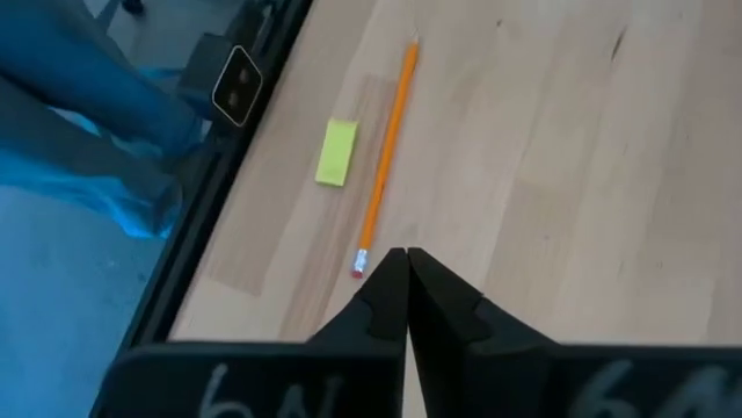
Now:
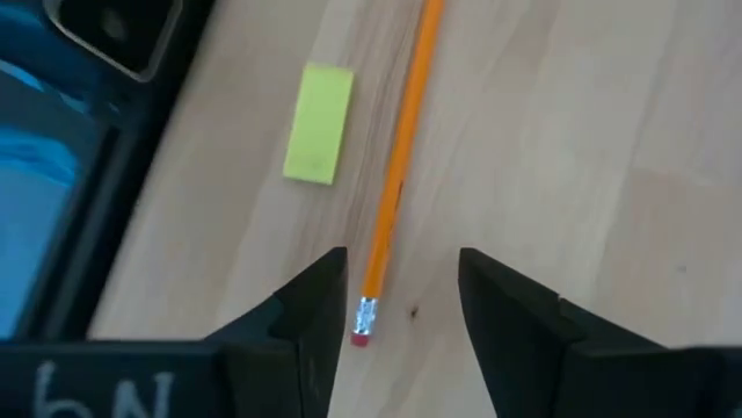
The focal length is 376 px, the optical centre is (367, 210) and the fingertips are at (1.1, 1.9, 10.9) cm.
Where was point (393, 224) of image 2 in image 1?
[378, 208]
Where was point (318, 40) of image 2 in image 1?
[337, 101]
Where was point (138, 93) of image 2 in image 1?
[234, 133]
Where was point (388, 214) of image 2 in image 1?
[375, 202]
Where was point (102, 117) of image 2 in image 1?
[212, 148]
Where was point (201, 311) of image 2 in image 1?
[261, 261]
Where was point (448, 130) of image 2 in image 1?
[411, 155]
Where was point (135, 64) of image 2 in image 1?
[238, 119]
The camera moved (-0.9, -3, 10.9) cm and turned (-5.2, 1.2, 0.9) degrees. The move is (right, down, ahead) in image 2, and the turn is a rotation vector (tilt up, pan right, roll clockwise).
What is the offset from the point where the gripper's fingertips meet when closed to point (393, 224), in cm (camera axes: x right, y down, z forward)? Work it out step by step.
In image 1: (378, 208)
Lens distortion: small
With the camera's turn undone = (378, 208) rotated by (5.2, -1.2, -0.9) degrees = (370, 174)
Parallax in y = 174 - 224 = -50 px
Pixels from centre = 174 - 210 = -36 px
Depth = (focal length * move down - pixels from centre * move ahead) / parallax = (376 * (-3) - (-36) * 10.9) / (-50) = (-1128 - (-392.4)) / (-50) = -735.6 / (-50) = 14.7 cm
Right of the camera = (x - centre x) * depth / focal length = (393 - 367) * 14.7 / 376 = 1.0 cm
Down from the camera = (y - centre y) * depth / focal length = (224 - 210) * 14.7 / 376 = 0.5 cm
Offset = (right, down, depth) - fingertips = (1.0, 0.5, 14.7) - (1.1, 1.9, 10.9) = (-0.1, -1.4, 3.8) cm
Is that point where the fingertips would close? no
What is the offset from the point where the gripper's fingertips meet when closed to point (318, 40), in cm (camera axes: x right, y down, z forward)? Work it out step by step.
In image 1: (337, 101)
Lens distortion: small, but the shift is too small to rely on once the turn is undone
Depth by eye ~ 15.9 cm
Right of the camera = (x - centre x) * depth / focal length = (318 - 367) * 15.9 / 376 = -2.1 cm
Down from the camera = (y - centre y) * depth / focal length = (40 - 210) * 15.9 / 376 = -7.2 cm
Offset = (right, down, depth) - fingertips = (-2.1, -7.2, 15.9) - (1.1, 1.9, 10.9) = (-3.2, -9.1, 5.0) cm
Is that point where the fingertips would close? no
